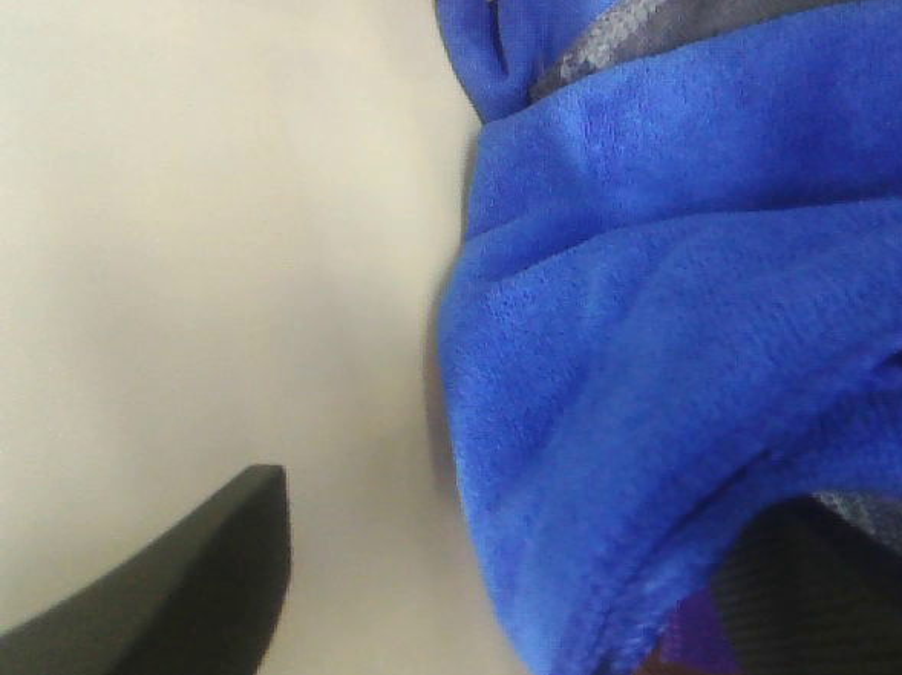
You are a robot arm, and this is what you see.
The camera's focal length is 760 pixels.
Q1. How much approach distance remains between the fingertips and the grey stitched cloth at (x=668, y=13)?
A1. 10.4 cm.

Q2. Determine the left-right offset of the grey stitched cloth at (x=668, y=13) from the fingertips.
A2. Right: 4.6 cm.

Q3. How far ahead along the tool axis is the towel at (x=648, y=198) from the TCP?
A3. 8.0 cm.

